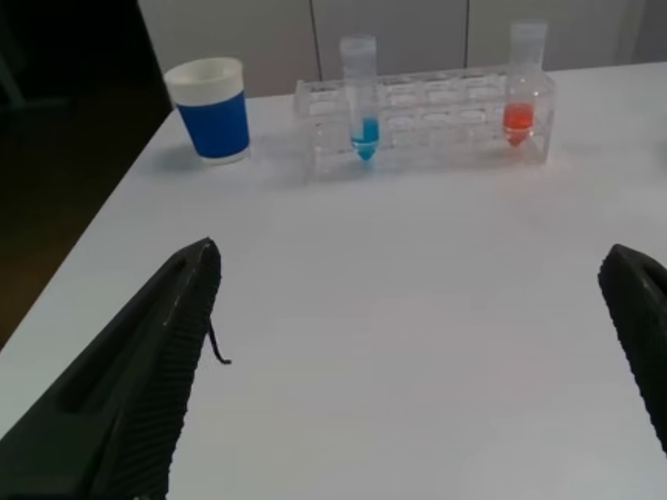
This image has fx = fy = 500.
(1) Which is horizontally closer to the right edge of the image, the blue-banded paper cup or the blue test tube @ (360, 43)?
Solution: the blue test tube
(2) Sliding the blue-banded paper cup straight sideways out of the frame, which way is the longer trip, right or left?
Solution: right
